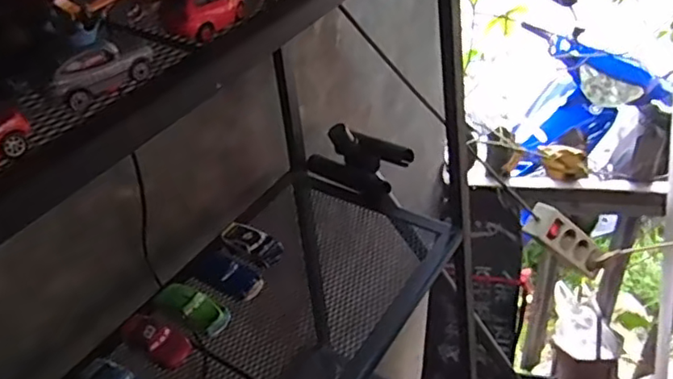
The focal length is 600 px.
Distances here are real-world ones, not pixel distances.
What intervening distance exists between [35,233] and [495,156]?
96.8 cm

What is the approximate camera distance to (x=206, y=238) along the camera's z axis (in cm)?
75.7

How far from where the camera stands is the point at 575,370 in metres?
1.502

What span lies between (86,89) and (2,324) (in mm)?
385

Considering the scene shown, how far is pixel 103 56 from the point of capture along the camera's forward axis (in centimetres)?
28.5

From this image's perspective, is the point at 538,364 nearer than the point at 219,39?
No

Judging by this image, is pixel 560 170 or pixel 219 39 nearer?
pixel 219 39

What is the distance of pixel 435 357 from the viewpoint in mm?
1450

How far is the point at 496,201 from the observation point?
4.396 ft

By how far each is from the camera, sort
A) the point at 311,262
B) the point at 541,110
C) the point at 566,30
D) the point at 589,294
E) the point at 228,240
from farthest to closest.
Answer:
the point at 541,110 > the point at 566,30 > the point at 589,294 > the point at 311,262 > the point at 228,240

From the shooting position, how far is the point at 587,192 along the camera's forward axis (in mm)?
1340

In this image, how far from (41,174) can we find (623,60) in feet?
6.849

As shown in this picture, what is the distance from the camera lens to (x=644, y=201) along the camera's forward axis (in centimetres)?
131.0

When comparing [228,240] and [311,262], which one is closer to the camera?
[228,240]

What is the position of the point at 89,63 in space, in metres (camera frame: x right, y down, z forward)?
(-0.117, -0.060, 0.282)

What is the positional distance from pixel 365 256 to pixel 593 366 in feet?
2.613

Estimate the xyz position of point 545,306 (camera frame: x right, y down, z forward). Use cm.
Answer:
(56.5, 31.7, 161.5)

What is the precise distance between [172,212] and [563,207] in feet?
3.274

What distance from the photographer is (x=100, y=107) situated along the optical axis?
11.30 inches

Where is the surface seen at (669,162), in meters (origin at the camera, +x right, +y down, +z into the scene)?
(0.696, -0.057, 1.251)

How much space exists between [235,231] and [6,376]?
268 millimetres

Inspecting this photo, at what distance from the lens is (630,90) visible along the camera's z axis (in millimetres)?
2038

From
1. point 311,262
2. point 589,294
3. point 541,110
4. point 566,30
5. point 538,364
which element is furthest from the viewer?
point 541,110
